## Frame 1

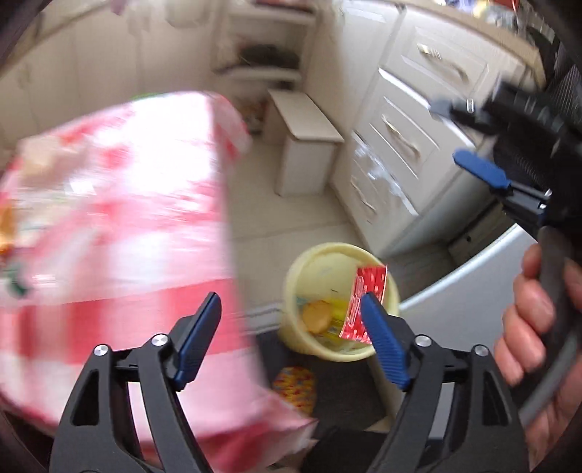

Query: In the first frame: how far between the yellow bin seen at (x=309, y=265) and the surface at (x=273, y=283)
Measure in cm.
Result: 22.6 centimeters
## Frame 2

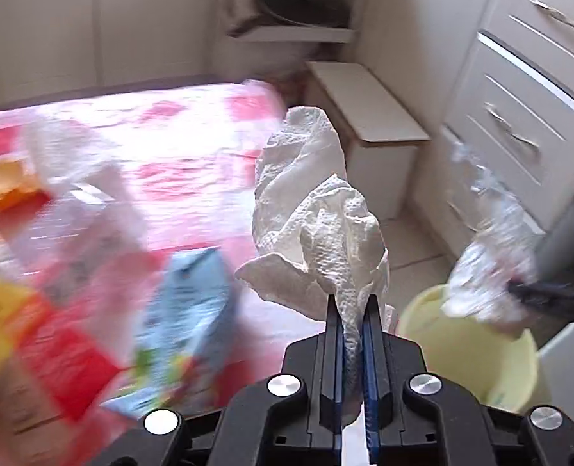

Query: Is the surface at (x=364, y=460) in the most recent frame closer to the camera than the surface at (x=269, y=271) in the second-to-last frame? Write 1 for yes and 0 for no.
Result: 1
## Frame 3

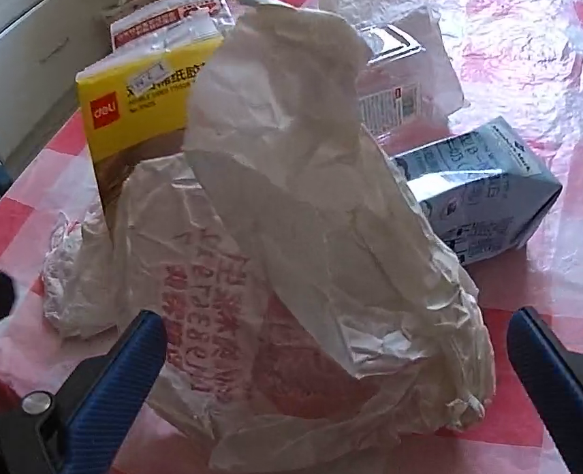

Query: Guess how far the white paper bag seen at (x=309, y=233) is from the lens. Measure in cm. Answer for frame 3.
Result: 11.9 centimeters
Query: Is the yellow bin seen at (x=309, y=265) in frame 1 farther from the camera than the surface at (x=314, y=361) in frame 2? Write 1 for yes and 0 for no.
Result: 1
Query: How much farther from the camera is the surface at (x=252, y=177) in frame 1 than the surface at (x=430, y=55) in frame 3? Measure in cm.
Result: 60.4 centimeters
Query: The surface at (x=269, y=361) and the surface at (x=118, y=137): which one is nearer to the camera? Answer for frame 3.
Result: the surface at (x=269, y=361)
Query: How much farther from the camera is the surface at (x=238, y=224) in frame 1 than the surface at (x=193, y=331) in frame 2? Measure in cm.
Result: 47.9 centimeters
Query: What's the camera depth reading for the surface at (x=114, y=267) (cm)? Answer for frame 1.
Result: 15.3 centimeters
